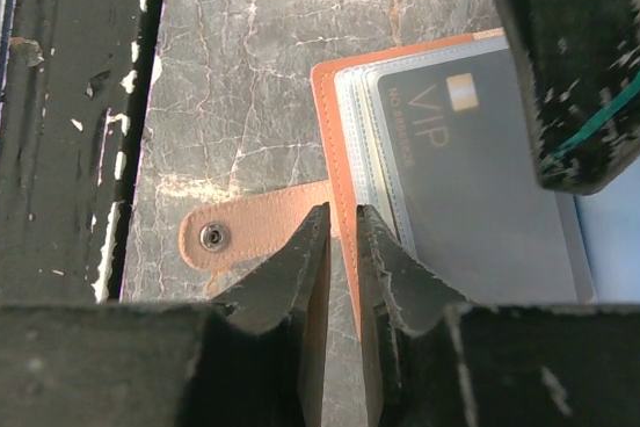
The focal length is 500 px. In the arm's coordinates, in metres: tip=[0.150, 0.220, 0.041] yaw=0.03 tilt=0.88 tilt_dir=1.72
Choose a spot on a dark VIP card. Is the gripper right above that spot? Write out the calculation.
Dark VIP card: pixel (495, 226)
Spot straight below the gripper: (353, 206)
Error right in the picture ≈ 0.046 m
Error up in the picture ≈ -0.004 m
Picture right, in the arm's axes = (cos(yaw), sin(yaw)) = (cos(0.03), sin(0.03)) = (1.000, 0.030)
Picture up, in the arm's axes = (-sin(yaw), cos(yaw)) = (-0.030, 1.000)
Move = error right × picture right + error up × picture up = 0.046 × (1.000, 0.030) + (-0.004) × (-0.030, 1.000) = (0.046, -0.003) m
Goal = tip + move = (0.150, 0.220) + (0.046, -0.003) = (0.196, 0.217) m
Distance to move = √(0.046² + (-0.003)²) = 0.046 m
Lined up (within 0.02 m)? 0.046 ≥ 0.02, so no
